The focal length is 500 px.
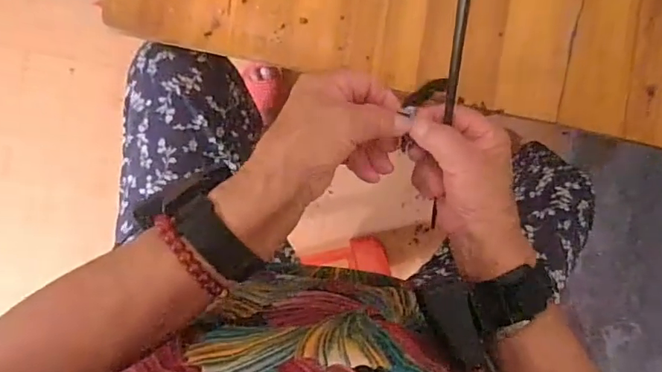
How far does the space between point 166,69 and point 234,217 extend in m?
0.28

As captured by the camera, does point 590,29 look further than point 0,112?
No

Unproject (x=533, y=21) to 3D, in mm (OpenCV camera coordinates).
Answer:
(230, -186, 551)

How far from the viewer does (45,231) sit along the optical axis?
104.1cm

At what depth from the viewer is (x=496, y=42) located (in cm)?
54.5

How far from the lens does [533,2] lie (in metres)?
0.55

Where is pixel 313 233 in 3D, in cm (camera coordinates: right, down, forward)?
(-3.0, 9.6, 102.0)

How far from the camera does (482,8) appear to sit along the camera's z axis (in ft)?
1.80

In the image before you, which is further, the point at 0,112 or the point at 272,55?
the point at 0,112

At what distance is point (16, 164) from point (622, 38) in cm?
100.9

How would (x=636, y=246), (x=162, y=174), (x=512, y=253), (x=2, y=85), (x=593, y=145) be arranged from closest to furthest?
(x=512, y=253), (x=162, y=174), (x=636, y=246), (x=593, y=145), (x=2, y=85)

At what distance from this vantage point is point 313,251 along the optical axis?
3.350 feet

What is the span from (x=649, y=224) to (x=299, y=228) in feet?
2.07

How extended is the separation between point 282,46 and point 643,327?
2.145ft

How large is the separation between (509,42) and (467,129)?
237 millimetres

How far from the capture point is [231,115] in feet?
1.86

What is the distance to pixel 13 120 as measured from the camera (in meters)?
0.98

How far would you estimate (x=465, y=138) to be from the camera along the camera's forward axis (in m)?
0.36

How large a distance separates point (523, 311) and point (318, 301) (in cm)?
15.6

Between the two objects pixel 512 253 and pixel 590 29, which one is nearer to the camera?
pixel 512 253

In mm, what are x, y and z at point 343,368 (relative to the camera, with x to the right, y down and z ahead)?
(8, 107, 290)

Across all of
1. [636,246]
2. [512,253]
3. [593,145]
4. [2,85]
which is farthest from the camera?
[2,85]

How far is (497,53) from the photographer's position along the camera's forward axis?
54.4 centimetres
